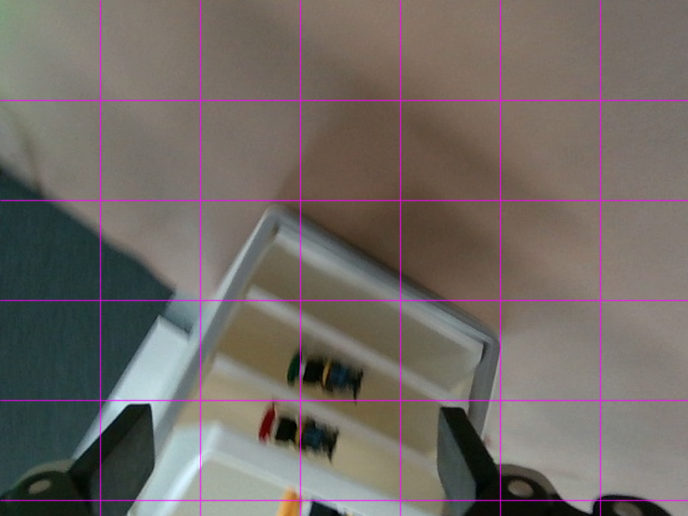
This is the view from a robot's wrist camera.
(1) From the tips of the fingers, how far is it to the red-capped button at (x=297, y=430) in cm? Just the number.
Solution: 33.0
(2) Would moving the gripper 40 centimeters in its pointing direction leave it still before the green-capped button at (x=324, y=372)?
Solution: No.
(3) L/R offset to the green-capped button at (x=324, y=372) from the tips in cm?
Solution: right by 0.9
